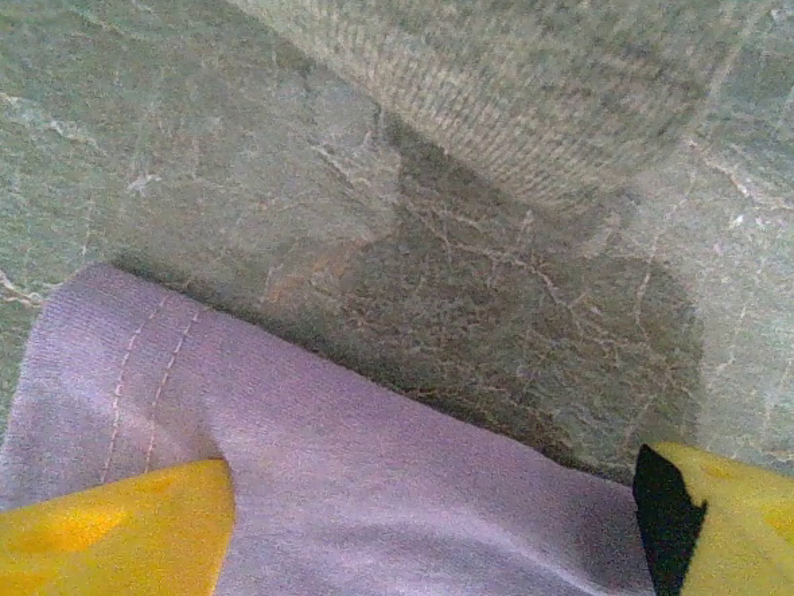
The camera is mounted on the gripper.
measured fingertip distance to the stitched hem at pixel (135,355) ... 0.053 m.
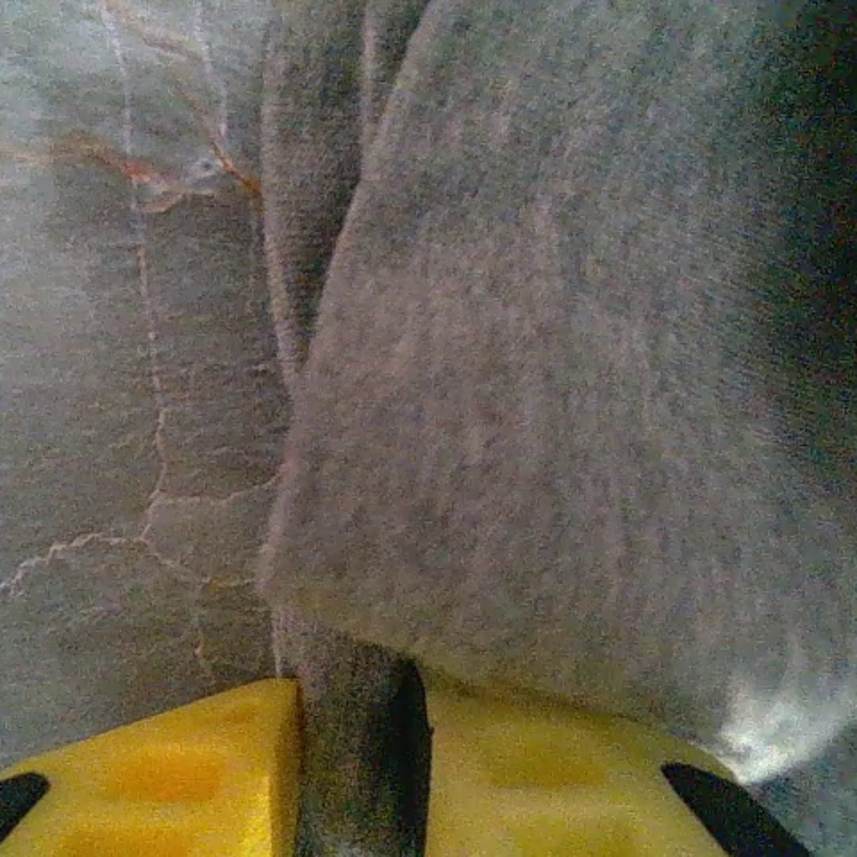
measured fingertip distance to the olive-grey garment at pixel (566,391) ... 0.048 m.
